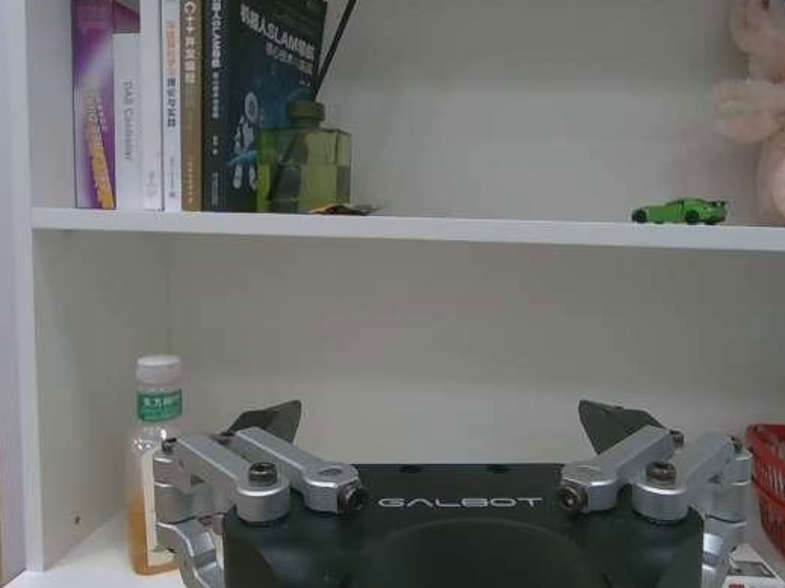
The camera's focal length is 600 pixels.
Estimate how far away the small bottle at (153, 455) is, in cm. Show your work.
Real span ~ 20.5 cm
Endpoints: (148, 574), (158, 356)
Apparent span = sqrt((158 - 148)**2 + (574 - 356)**2) = 218 px
Distance from the camera = focal length * real span / apparent span = 600 * 20.5 / 218 = 56.4 cm
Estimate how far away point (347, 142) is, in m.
0.62
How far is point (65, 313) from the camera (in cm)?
57.9
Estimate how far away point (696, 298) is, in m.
0.70
